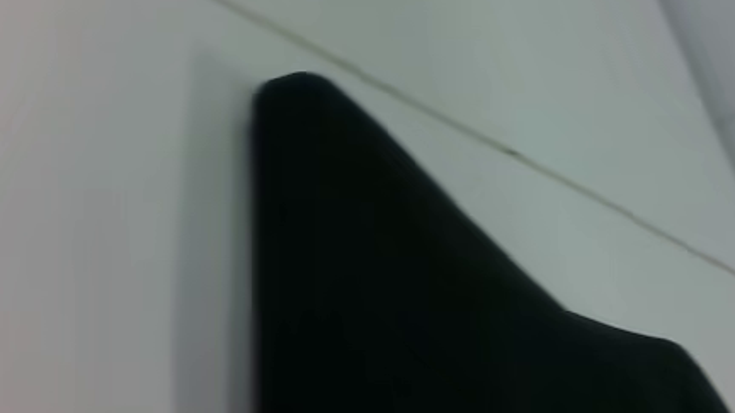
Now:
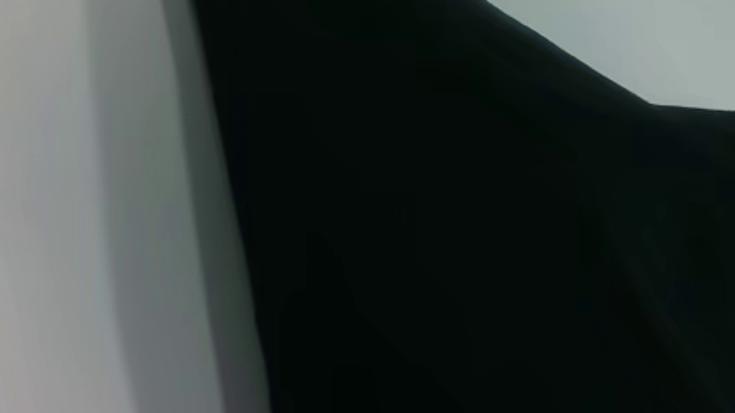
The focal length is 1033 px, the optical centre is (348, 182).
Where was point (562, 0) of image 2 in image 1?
[493, 206]
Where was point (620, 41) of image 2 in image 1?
[531, 244]
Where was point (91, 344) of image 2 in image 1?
out of view
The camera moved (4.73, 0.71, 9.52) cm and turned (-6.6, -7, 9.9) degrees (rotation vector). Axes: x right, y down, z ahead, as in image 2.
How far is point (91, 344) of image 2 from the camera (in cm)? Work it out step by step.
Same point in image 1: out of view, so can't triangulate
Depth by eye: about 19.6 cm
